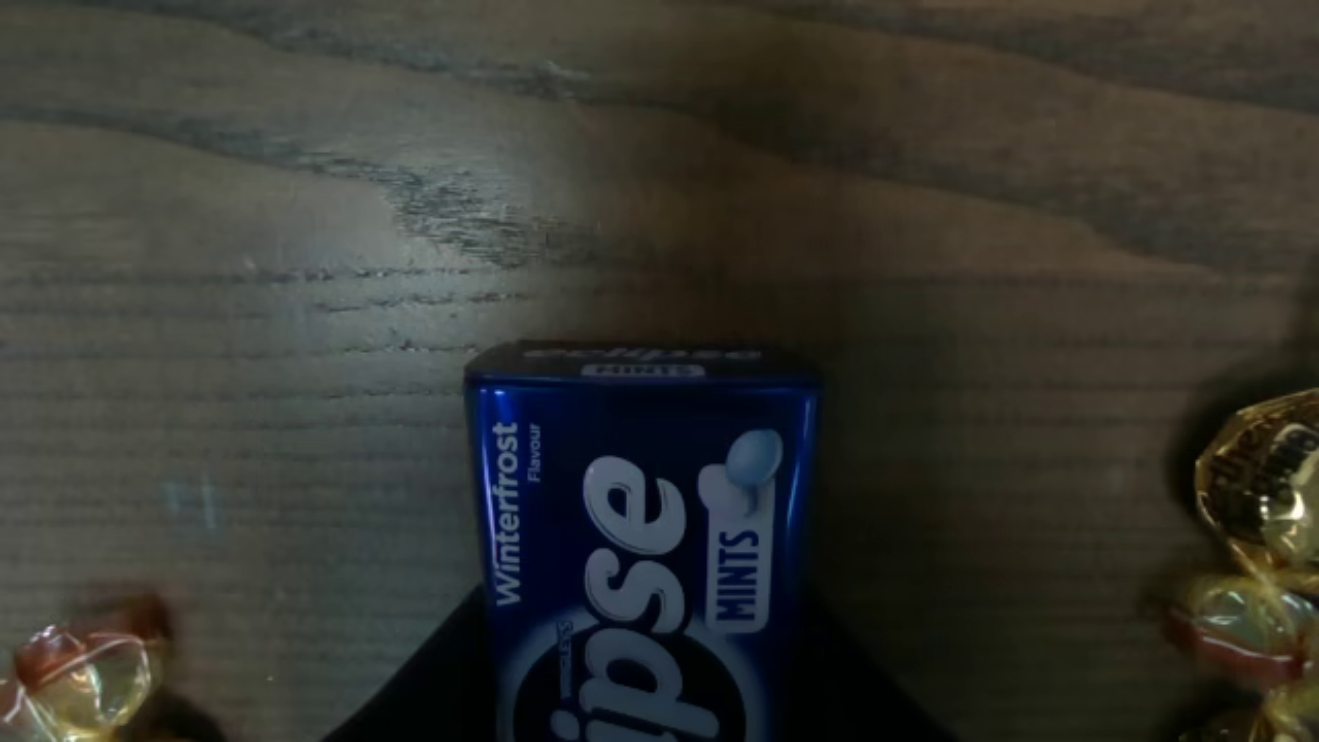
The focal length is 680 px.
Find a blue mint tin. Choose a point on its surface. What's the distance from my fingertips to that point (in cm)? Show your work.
Where the fingertips would meet: pixel (657, 585), depth ~ 9.9 cm
Blue mint tin: pixel (650, 538), depth ~ 6.9 cm
Ahead = object depth - fingertip depth = 6.9 - 9.9 = -3.0 cm
Right of the fingertips ~ -0.1 cm
Down from the fingertips ~ -1.4 cm
Straight-line distance = sqrt(ahead**2 + right**2 + down**2) = sqrt((-3.0)**2 + (-0.1)**2 + (-1.4)**2) = 3.3 cm
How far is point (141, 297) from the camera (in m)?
0.091
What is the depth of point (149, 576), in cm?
9.8
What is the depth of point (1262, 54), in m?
0.086
